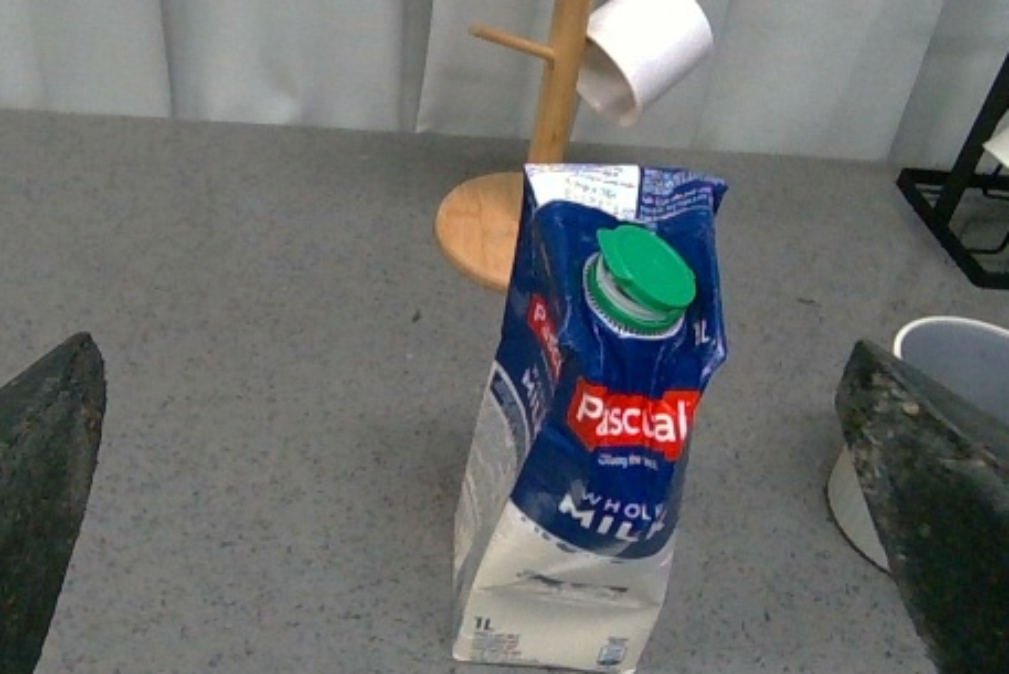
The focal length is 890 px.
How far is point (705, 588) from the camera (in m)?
0.389
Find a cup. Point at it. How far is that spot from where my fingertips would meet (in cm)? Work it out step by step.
Where the fingertips would meet: at (472, 369), depth ≈ 10.2 cm
Cup: at (645, 38), depth ≈ 51.0 cm
Ahead = object depth − fingertip depth = 51.0 − 10.2 = 40.8 cm
Right of the fingertips ≈ 14.2 cm
Down from the fingertips ≈ -11.7 cm
Straight-line distance = √(ahead² + right² + down²) = √(40.8² + 14.2² + (-11.7)²) = 44.8 cm
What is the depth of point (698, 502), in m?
0.427
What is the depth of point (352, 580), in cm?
38.3
